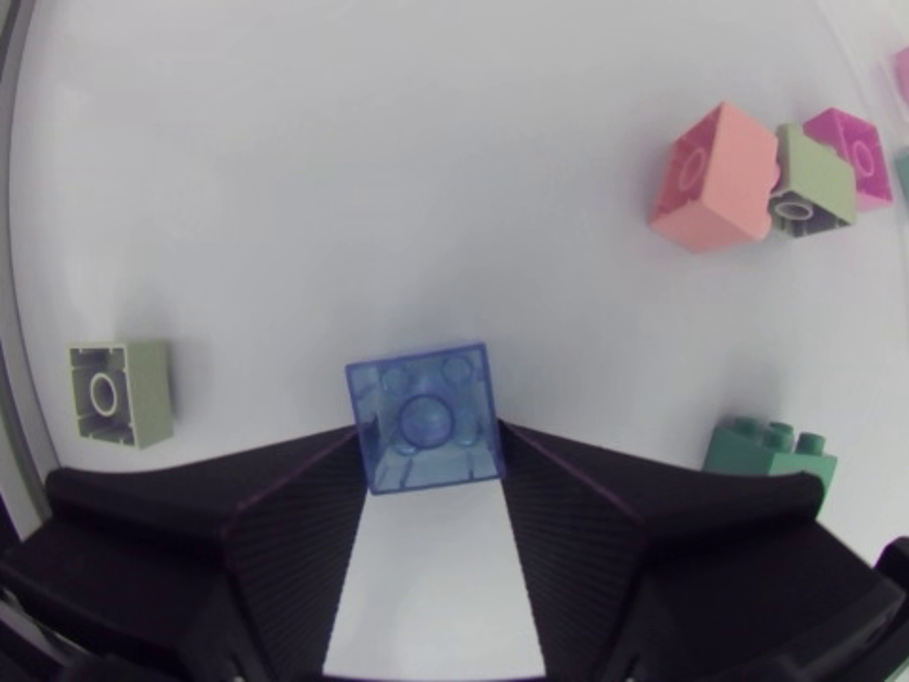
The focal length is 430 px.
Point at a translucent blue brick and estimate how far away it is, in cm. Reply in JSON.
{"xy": [423, 394], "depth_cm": 12.0}
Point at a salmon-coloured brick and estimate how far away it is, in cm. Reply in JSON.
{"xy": [720, 173], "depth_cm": 8.1}
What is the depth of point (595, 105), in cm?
11.2
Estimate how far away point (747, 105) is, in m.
0.109
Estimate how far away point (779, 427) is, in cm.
9.9
